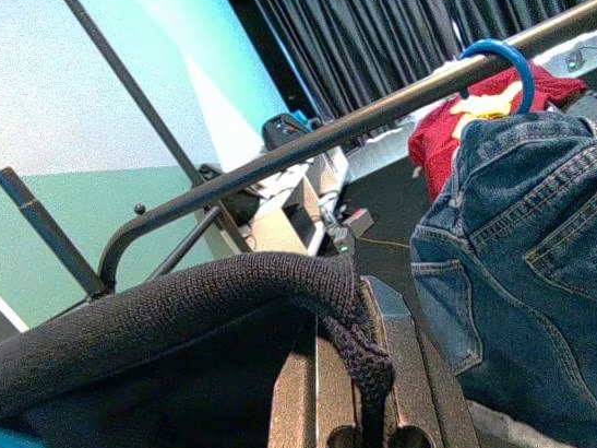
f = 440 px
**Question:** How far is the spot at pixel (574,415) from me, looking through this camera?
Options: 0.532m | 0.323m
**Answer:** 0.323m

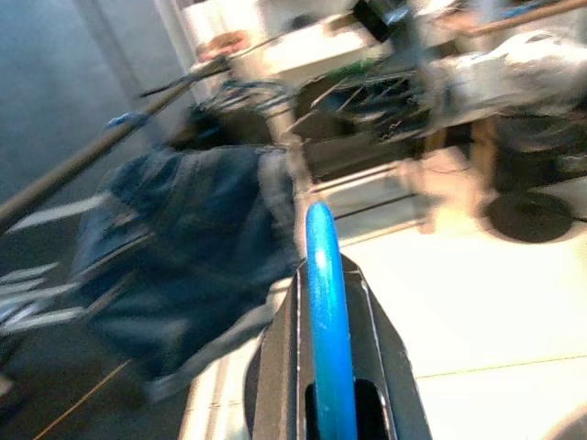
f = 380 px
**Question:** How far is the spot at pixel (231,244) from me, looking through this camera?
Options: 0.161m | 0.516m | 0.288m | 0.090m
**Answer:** 0.516m

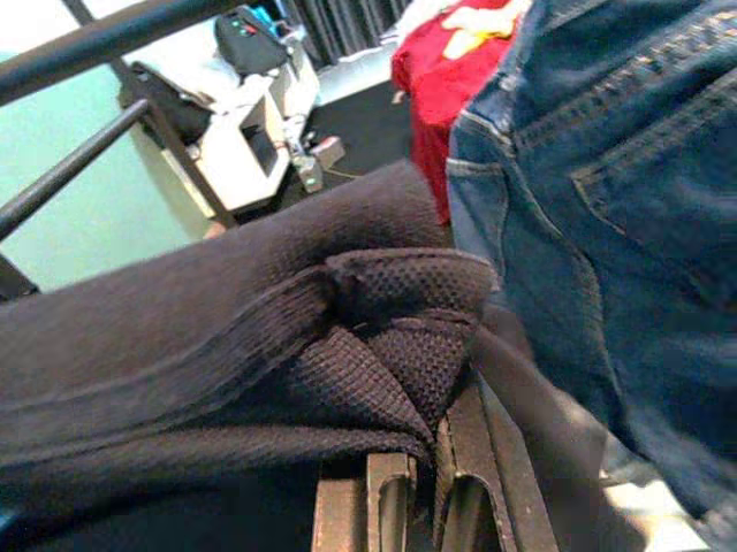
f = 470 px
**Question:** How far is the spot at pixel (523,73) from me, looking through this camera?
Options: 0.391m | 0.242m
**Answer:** 0.242m

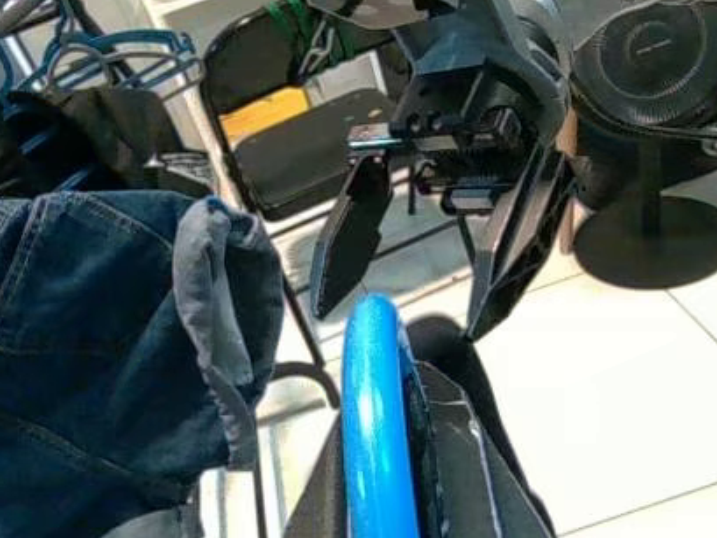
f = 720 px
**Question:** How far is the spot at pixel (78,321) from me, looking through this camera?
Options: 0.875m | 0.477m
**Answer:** 0.477m

